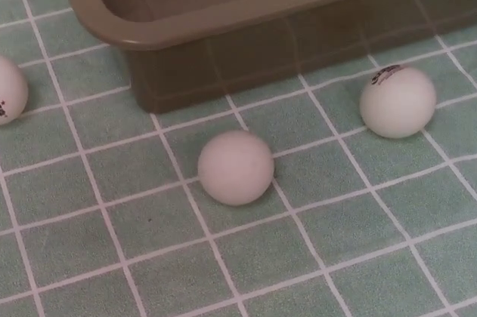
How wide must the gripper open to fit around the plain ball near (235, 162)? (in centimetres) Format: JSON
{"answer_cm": 3.9}

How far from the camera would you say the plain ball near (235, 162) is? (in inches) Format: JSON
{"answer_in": 13.7}

